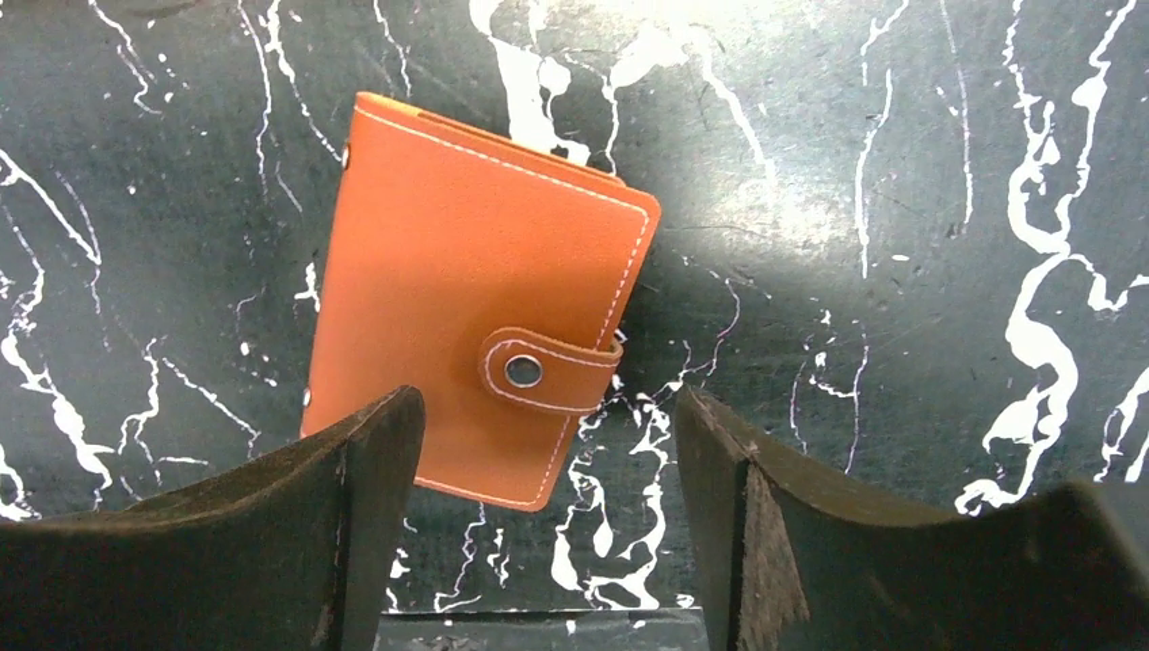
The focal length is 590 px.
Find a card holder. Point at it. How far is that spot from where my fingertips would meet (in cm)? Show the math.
Where the fingertips would meet: at (544, 401), depth ≈ 14.9 cm
Card holder: at (492, 236), depth ≈ 14.8 cm
Ahead = object depth - fingertip depth = 14.8 - 14.9 = -0.1 cm
Right of the fingertips ≈ -1.3 cm
Down from the fingertips ≈ -4.1 cm
Distance = √(ahead² + right² + down²) = √((-0.1)² + (-1.3)² + (-4.1)²) = 4.3 cm
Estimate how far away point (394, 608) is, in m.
0.225
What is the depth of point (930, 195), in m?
0.158
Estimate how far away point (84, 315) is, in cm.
17.8
